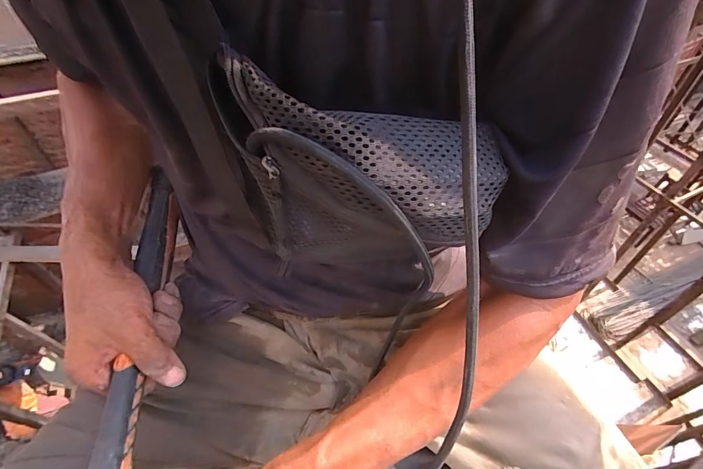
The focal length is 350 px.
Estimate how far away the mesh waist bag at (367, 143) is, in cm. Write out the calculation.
Edge pixels: (209, 84), (507, 177)
Real size ≈ 15.2 cm
Apparent size = √((507 − 209)² + (177 − 84)²) = 312 px
Depth = focal length × real size ÷ apparent size = 350 × 15.2 ÷ 312 = 17.1 cm
